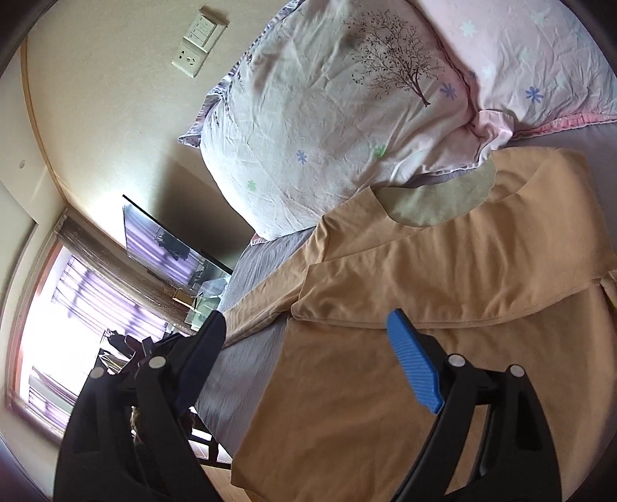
Between the spot at (263,394) and the spot at (261,453), the greater distance from the camera belongs to the spot at (263,394).
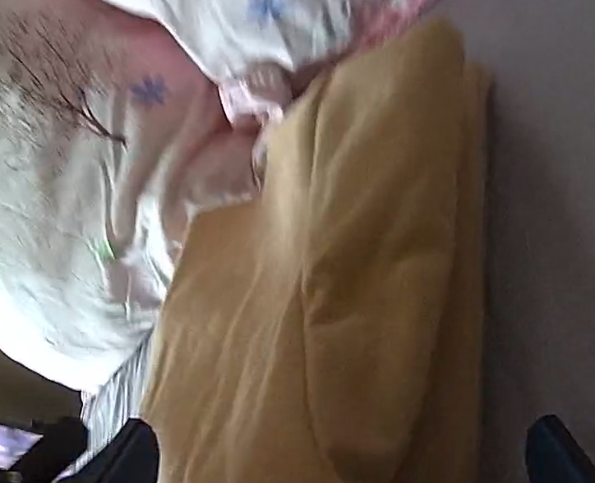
Between the spot at (111,333) and the spot at (42,226), the greater distance from the camera belongs to the spot at (111,333).
